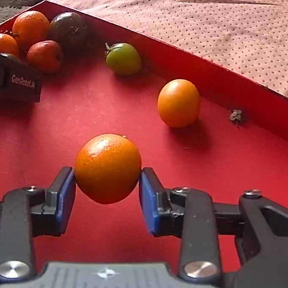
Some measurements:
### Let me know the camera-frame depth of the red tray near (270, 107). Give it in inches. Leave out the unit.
8

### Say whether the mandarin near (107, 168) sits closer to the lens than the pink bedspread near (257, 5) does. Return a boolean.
true

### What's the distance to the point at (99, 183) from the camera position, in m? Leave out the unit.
0.14

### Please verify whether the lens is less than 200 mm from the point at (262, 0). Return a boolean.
false

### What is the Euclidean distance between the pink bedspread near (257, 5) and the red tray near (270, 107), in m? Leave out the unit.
0.17

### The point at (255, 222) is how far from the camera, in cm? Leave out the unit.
8

